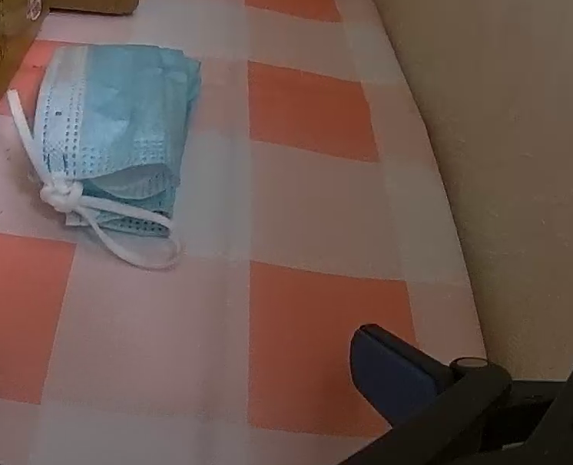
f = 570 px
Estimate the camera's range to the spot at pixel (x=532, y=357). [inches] 6.8 in.
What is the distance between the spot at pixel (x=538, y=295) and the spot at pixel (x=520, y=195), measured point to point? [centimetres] 3.7 cm.
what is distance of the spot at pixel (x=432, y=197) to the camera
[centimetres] 23.0 cm.
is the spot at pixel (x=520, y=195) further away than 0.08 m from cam Yes.
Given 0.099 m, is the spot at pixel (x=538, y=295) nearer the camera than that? No.
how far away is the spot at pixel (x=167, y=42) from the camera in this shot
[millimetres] 252 mm.
